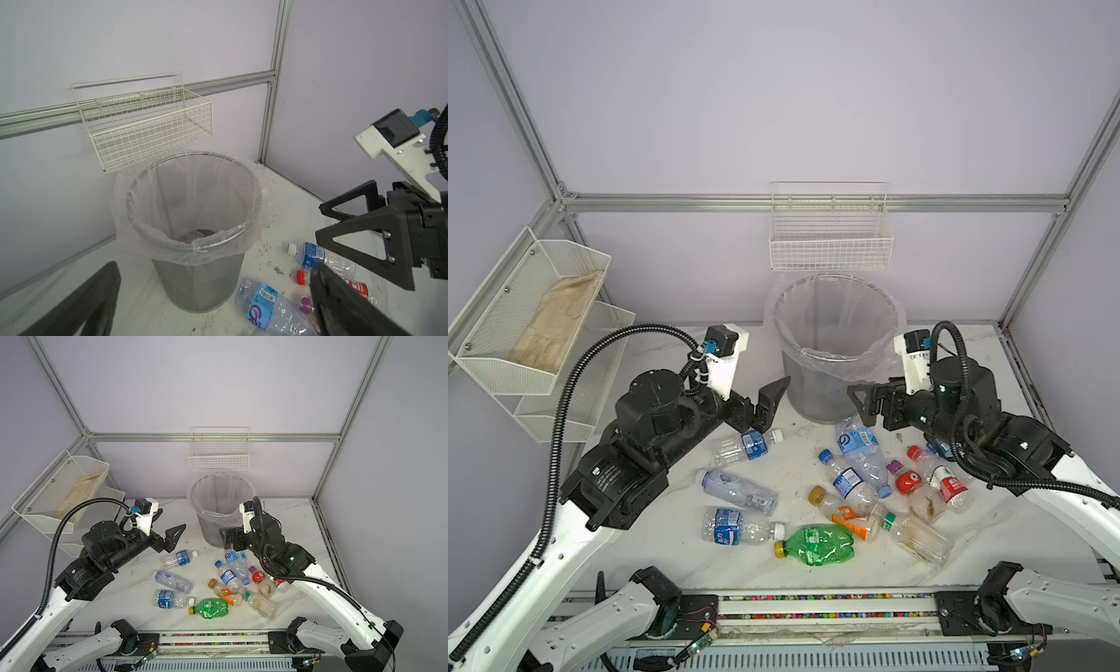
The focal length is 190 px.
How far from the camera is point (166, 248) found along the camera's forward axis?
0.28 m

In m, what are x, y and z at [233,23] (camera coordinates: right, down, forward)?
(0.028, -0.420, 0.579)

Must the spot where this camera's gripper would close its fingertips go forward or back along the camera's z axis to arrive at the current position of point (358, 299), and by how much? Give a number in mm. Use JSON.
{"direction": "back", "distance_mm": 23}

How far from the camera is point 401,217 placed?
0.552ft

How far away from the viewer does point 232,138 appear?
0.81 meters

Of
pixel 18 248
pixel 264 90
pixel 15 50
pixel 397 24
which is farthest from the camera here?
pixel 264 90

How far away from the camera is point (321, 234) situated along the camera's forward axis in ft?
0.71

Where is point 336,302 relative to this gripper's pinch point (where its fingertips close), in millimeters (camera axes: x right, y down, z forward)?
(50, 1, -16)

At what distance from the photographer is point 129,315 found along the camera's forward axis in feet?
1.46

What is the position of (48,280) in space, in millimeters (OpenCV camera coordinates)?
(-476, 285, 494)

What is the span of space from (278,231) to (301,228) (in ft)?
0.28

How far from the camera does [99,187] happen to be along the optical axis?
53.2 centimetres

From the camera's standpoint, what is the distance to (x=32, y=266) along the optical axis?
502 mm

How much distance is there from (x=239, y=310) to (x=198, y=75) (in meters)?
0.61

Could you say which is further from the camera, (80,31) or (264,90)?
(264,90)

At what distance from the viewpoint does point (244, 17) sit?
0.60 m

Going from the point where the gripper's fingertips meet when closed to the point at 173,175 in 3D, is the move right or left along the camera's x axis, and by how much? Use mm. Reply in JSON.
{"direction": "left", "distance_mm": 124}

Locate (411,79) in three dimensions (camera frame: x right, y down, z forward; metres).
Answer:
(0.493, -0.220, 0.515)

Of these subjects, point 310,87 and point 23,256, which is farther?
point 310,87

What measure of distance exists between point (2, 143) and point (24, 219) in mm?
187

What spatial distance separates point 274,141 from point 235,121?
25.3 cm

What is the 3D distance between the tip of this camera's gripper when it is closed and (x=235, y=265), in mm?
332

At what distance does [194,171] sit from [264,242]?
31.9 centimetres

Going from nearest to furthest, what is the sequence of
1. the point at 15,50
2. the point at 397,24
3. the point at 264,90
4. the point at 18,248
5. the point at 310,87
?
the point at 15,50 < the point at 18,248 < the point at 397,24 < the point at 310,87 < the point at 264,90

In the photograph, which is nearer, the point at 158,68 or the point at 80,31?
the point at 80,31

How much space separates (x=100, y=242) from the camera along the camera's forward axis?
0.60 metres

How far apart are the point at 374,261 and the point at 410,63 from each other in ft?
1.88
